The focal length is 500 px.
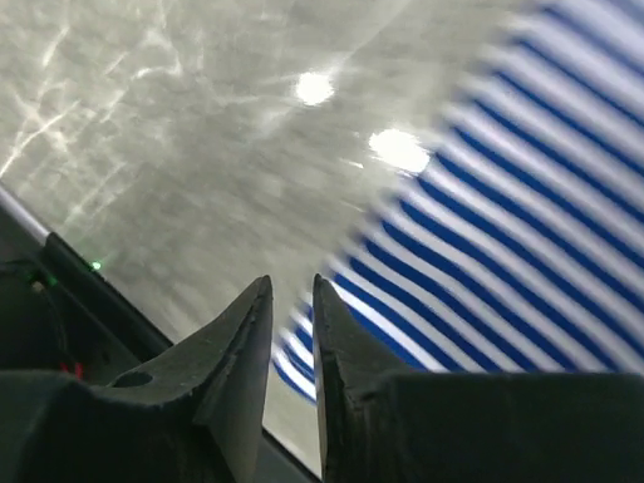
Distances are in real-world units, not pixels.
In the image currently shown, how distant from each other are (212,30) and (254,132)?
4.2 centimetres

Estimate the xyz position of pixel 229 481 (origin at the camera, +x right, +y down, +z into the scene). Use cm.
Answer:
(-1.8, 4.6, 9.4)

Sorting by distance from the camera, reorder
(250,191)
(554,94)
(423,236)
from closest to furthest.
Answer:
(554,94) → (423,236) → (250,191)

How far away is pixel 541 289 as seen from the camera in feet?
0.530

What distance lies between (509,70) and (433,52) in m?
0.024

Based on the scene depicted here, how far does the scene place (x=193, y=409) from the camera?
6.8 cm

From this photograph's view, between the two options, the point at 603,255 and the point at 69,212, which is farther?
the point at 69,212

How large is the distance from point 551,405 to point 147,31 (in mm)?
212

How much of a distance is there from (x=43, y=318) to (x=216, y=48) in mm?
163

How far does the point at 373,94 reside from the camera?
167mm

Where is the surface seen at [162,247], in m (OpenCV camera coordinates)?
(-0.075, 0.003, 0.229)

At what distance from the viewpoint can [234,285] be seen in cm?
21.7

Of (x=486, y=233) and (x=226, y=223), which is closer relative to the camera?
(x=486, y=233)

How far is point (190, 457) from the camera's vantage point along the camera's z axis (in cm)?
6.6

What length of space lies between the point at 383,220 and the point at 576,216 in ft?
0.203

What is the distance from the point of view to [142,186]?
22.4 centimetres

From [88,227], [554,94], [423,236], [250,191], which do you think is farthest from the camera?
[88,227]

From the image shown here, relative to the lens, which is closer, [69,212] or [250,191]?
[250,191]

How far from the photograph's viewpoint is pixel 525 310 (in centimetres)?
16.6

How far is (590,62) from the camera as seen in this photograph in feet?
0.454

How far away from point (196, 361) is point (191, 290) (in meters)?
0.150

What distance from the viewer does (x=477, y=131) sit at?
15.6cm

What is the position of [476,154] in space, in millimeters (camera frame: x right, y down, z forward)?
(49, -28, 159)
